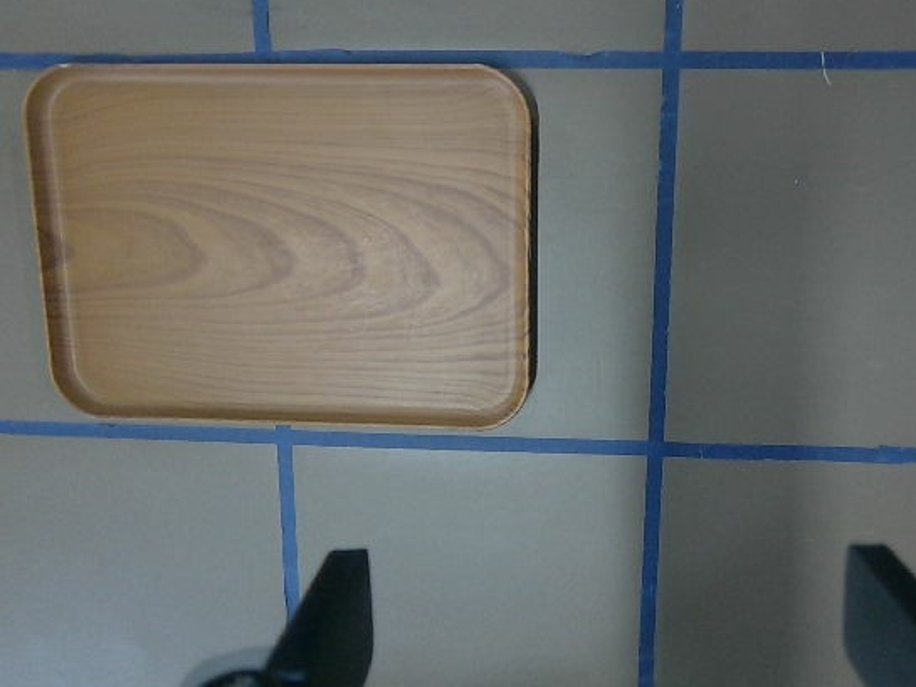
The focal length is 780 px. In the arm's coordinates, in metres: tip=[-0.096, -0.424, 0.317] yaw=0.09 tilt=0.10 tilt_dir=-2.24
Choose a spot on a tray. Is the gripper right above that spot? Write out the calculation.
Tray: at (288, 242)
Spot straight below the gripper: (599, 286)
Gap right in the image ≈ -0.193 m
Gap up in the image ≈ 0.028 m
Image right, in the arm's axes = (cos(yaw), sin(yaw)) = (cos(0.09), sin(0.09)) = (0.996, 0.090)
Image up, in the arm's axes = (-sin(yaw), cos(yaw)) = (-0.090, 0.996)
Move = gap right * image right + gap up * image up = -0.193 * (0.996, 0.090) + 0.028 * (-0.090, 0.996) = (-0.195, 0.011) m
Target = tip + move = (-0.096, -0.424) + (-0.195, 0.011) = (-0.291, -0.413) m
Distance to move = sqrt((-0.195)^2 + 0.011^2) = 0.195 m
Lined up (within 0.02 m)? 0.195 >= 0.02, so no
